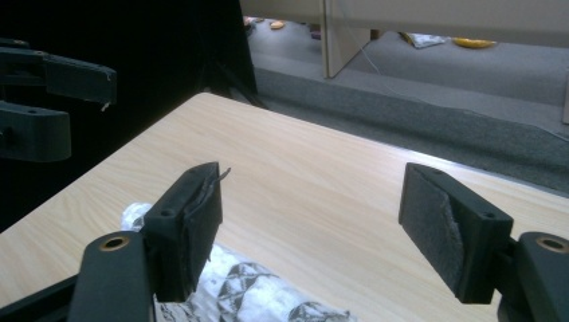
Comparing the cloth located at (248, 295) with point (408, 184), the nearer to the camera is point (408, 184).
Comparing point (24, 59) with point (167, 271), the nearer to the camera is point (167, 271).
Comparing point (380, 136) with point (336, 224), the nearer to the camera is point (336, 224).
